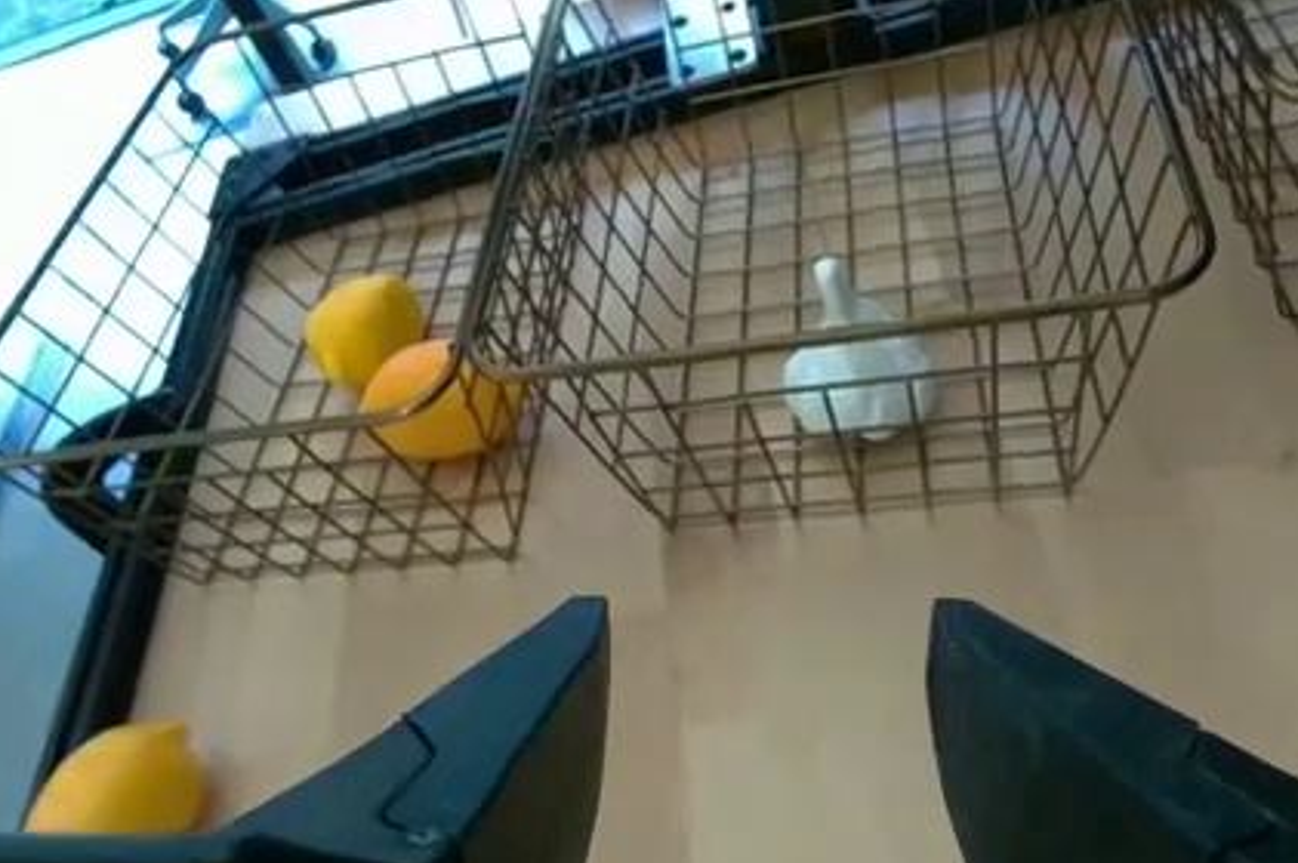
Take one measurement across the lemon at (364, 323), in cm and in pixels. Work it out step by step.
Actual span ≈ 5.7 cm
Endpoints: (318, 362), (408, 287)
Apparent span = √((408 − 318)² + (362 − 287)²) = 117 px
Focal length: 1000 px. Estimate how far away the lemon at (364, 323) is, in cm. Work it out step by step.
Depth = focal length × actual span / apparent span = 1000 × 5.7 / 117 = 48.7 cm
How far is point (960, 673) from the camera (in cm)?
9.5
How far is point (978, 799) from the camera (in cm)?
9.1
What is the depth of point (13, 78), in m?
3.161
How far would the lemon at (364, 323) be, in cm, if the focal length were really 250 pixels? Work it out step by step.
Depth = focal length × actual span / apparent span = 250 × 5.7 / 117 = 12.2 cm
